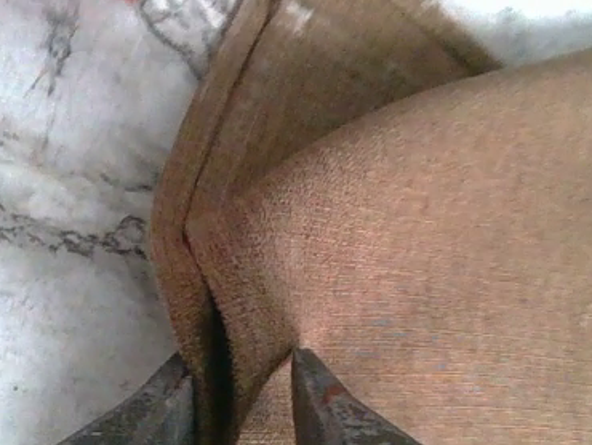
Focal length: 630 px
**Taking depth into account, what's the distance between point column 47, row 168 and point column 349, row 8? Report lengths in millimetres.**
110

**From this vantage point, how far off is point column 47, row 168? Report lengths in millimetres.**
175

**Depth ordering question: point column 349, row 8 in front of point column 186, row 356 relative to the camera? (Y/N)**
N.

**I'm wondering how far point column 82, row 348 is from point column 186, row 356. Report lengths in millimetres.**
62

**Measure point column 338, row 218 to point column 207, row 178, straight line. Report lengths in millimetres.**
41

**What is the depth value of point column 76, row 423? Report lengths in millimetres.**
174

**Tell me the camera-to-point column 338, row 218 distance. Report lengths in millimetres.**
180

